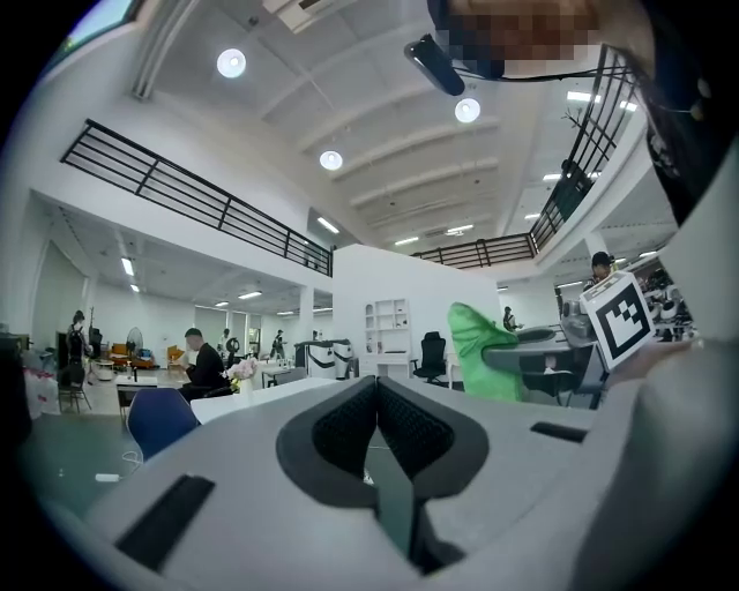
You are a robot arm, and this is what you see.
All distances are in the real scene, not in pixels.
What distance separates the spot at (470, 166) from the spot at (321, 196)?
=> Close to 4.82 metres.
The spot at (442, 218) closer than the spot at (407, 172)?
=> no
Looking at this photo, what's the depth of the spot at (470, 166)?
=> It's 4.42 metres away.
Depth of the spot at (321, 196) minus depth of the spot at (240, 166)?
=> It's 2.10 metres deeper.
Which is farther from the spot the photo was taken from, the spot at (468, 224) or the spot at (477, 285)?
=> The spot at (468, 224) sits farther back.
